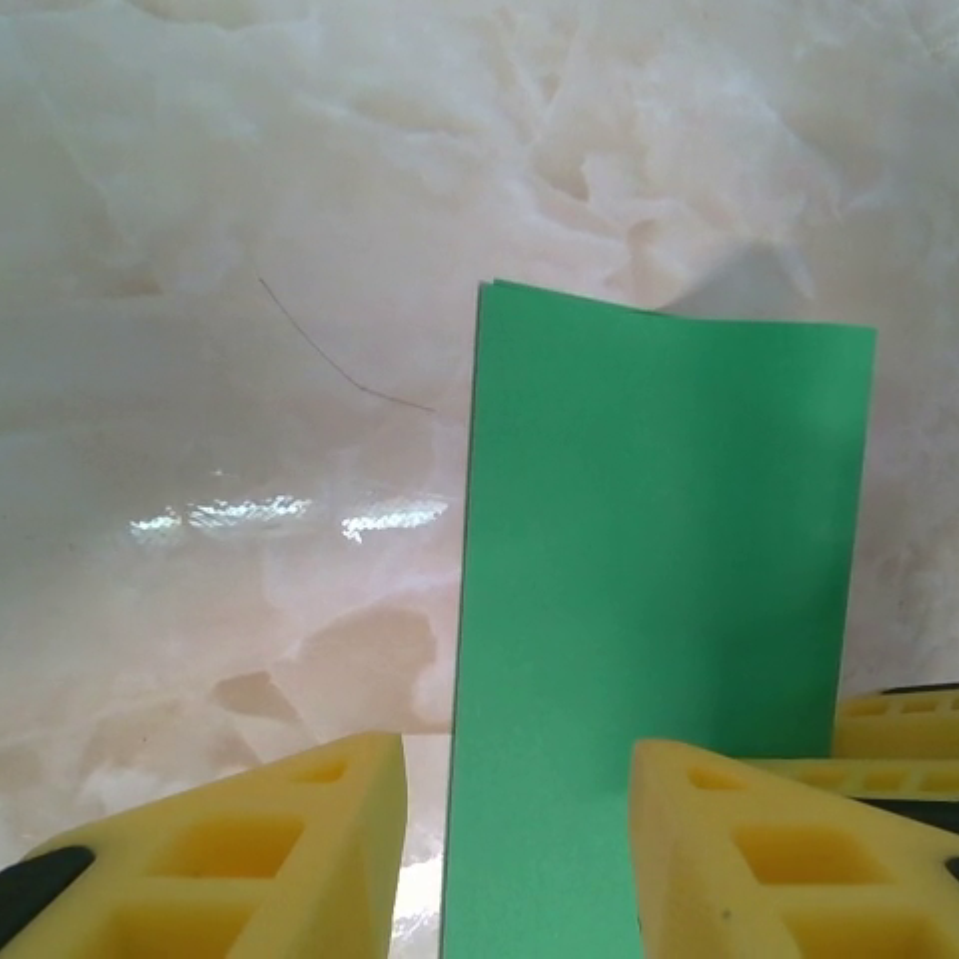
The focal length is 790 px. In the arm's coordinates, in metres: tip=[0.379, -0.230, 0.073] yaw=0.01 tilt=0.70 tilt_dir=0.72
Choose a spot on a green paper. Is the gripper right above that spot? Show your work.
Green paper: pixel (658, 600)
Where the gripper would land: (349, 669)
Gap right in the picture ≈ 0.063 m
Gap up in the picture ≈ 0.009 m
Picture right, in the arm's axes = (cos(yaw), sin(yaw)) = (cos(0.01), sin(0.01)) = (1.000, 0.010)
Picture up, in the arm's axes = (-sin(yaw), cos(yaw)) = (-0.010, 1.000)
Move = gap right × picture right + gap up × picture up = 0.063 × (1.000, 0.010) + 0.009 × (-0.010, 1.000) = (0.063, 0.010) m
New position = tip + move = (0.379, -0.230) + (0.063, 0.010) = (0.442, -0.220) m
Length of the move = √(0.063² + 0.010²) = 0.064 m
Lined up (within 0.02 m)? 0.064 ≥ 0.02, so no
